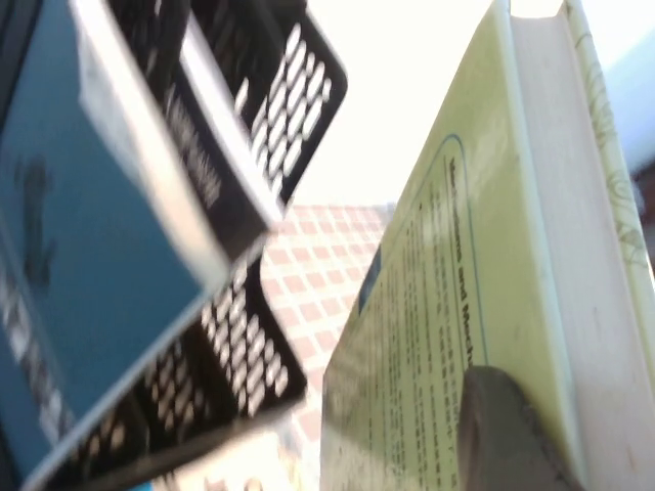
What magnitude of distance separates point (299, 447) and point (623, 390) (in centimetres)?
57.3

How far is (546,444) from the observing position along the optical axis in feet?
0.270

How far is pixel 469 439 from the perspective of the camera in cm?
10.0

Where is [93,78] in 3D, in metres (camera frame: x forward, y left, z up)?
(0.230, 0.085, 0.065)

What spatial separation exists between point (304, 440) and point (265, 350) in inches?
6.04

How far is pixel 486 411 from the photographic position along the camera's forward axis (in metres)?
0.091

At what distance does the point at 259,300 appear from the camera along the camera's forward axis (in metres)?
0.547

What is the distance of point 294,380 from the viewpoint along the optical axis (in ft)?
1.725

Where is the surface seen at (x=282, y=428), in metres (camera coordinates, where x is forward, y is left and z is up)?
(0.631, 0.041, -0.178)

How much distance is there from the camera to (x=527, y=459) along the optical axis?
0.257ft

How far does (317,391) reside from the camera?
699 millimetres

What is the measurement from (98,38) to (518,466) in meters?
0.213

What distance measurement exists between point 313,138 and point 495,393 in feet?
1.305

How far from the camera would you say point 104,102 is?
0.228 m

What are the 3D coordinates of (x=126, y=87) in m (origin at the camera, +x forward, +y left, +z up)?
(0.225, 0.071, 0.060)

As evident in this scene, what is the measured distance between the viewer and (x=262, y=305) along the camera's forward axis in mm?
546

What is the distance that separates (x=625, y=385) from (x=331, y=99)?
0.397 metres

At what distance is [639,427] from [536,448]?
1.7cm
